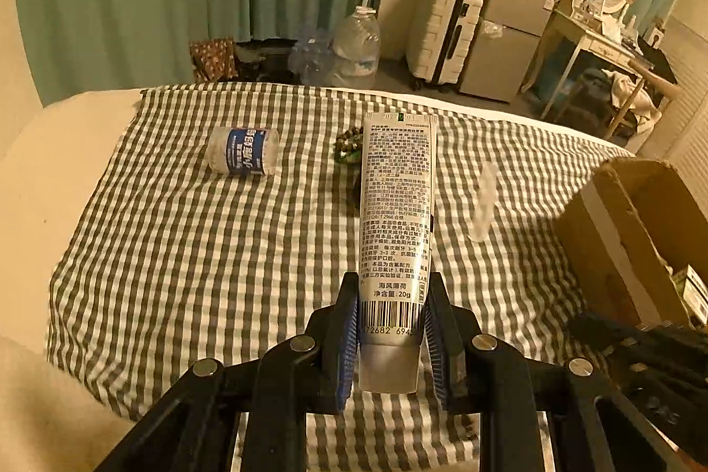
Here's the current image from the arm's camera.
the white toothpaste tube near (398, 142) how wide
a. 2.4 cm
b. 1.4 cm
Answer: a
